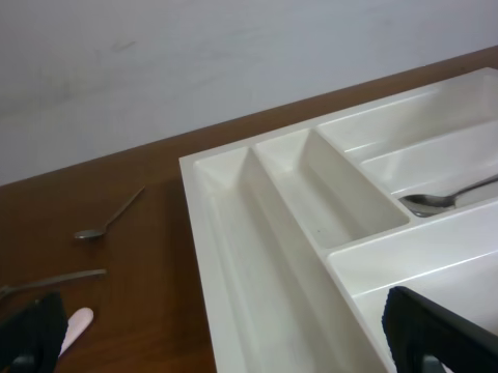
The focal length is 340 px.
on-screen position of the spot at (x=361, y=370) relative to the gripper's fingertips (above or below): below
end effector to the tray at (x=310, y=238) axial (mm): 150
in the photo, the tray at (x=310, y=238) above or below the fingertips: above
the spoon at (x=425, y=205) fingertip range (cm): 32.0
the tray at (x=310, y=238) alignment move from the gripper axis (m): right: 0.066, then down: 0.081
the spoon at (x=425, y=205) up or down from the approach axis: down
